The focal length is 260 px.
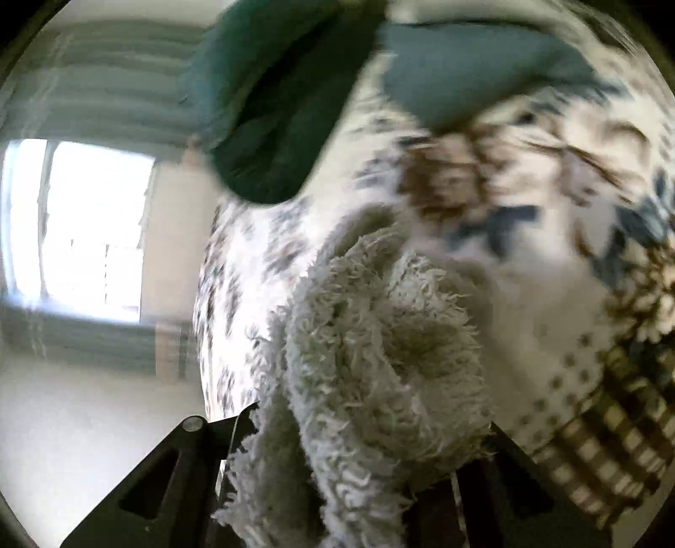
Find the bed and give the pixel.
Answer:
[550,325]

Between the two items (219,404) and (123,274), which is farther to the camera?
(123,274)

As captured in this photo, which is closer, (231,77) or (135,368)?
(231,77)

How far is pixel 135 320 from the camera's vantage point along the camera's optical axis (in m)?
1.683

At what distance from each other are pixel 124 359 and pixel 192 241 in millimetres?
1375

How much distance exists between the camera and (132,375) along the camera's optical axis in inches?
71.25

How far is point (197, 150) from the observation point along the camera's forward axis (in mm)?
1282

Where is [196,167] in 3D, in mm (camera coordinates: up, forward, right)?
(665, 1338, -865)

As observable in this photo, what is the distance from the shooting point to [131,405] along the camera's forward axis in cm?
154.4

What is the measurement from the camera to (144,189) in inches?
51.97

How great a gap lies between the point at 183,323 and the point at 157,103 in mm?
1766

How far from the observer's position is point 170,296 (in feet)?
5.957

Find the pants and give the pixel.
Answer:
[380, 363]

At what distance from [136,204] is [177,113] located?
2.311ft

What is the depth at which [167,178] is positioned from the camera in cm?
136.7

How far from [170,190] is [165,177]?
0.345 feet

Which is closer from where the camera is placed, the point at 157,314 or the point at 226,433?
the point at 226,433

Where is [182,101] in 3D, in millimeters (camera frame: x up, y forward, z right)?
(1026, 1071, -905)

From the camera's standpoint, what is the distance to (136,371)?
1812 mm
